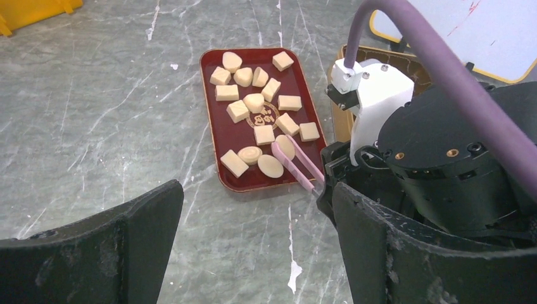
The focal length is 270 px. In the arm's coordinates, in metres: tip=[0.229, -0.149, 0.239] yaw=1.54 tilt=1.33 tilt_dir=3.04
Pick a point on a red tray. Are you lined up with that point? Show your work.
Red tray: pixel (233, 137)
Spot straight below the gripper: (214, 238)
Offset right in the image: about 0.016 m
Offset up in the image: about 0.144 m
Image right, in the arm's axes = (cos(yaw), sin(yaw)) = (cos(1.54), sin(1.54)) = (0.031, 1.000)
Image up, in the arm's axes = (-sin(yaw), cos(yaw)) = (-1.000, 0.031)
Move = offset right * image right + offset up * image up = 0.016 * (0.031, 1.000) + 0.144 * (-1.000, 0.031) = (-0.144, 0.020) m
New position = tip + move = (0.229, -0.149) + (-0.144, 0.020) = (0.085, -0.129) m
Length of the move = sqrt((-0.144)^2 + 0.020^2) = 0.145 m
Lined up (within 0.02 m)? 0.145 >= 0.02, so no
